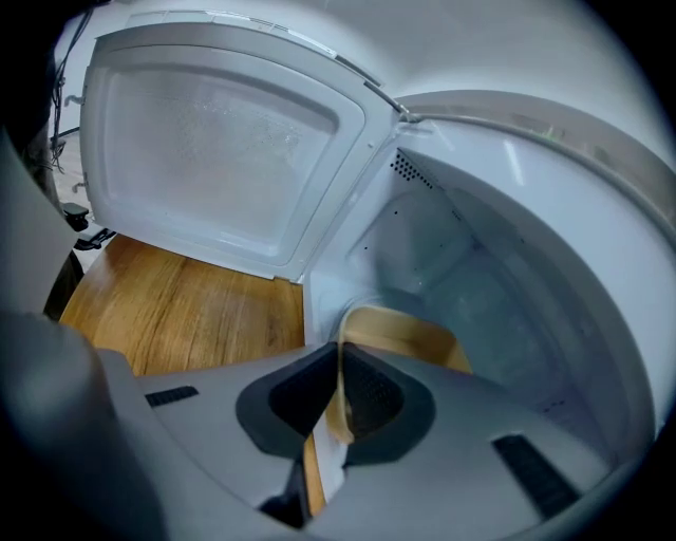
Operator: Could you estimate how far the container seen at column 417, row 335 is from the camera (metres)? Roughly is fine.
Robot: Approx. 0.16 metres.
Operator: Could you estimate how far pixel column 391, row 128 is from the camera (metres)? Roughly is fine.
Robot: Approx. 0.11 metres.
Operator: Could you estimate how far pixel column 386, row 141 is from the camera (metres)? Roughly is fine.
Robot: Approx. 0.12 metres.
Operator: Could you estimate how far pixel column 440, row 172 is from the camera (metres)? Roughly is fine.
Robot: Approx. 0.10 metres.
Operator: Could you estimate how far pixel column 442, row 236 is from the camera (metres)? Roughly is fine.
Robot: Approx. 0.23 metres.
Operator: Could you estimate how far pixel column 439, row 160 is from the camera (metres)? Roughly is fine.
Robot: Approx. 0.08 metres.
